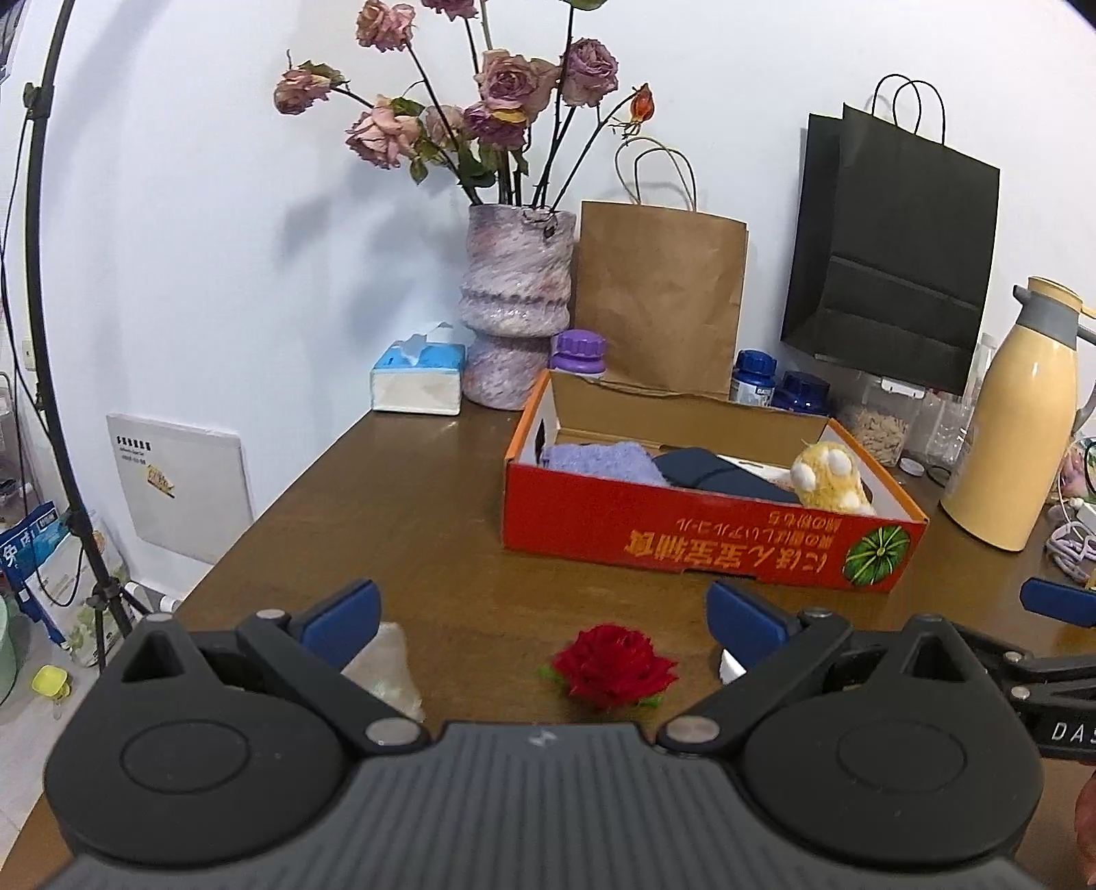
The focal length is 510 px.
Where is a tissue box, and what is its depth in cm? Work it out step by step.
Location: (418, 377)
Endpoints: (371, 371), (462, 376)
Size in pixels = sqrt((462 - 371)**2 + (376 - 371)**2) = 91 px
True size ~ 10.3 cm
Depth = focal length * true size / size in pixels = 510 * 10.3 / 91 = 57.7 cm
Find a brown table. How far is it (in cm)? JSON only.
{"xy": [425, 521], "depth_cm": 38.3}
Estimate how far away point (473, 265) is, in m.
0.538
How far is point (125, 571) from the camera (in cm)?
99.4
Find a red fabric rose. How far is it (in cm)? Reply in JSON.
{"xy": [614, 665], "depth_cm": 23.3}
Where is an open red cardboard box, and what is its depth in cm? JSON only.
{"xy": [686, 541], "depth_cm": 33.7}
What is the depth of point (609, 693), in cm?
22.4
